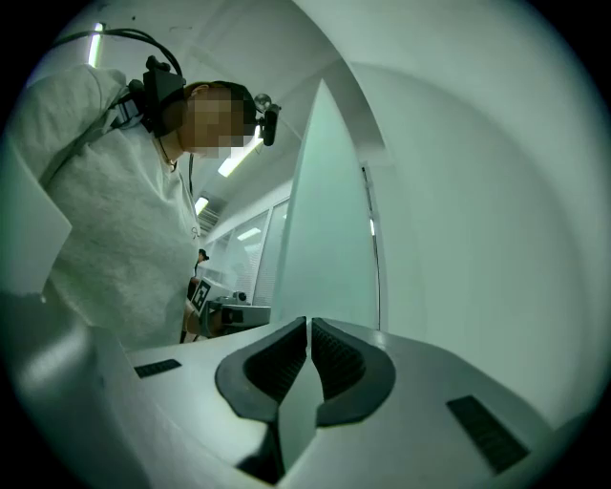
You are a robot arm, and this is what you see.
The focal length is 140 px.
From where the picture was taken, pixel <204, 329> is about 0.2 metres away.
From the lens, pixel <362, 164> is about 1.2 metres away.
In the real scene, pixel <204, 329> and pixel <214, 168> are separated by 3.7 metres, point to point.
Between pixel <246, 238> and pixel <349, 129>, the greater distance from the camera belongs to pixel <246, 238>.
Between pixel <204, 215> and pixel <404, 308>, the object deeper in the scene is pixel <204, 215>.
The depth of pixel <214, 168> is 2.8 metres.
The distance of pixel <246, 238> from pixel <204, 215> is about 3.0 metres.
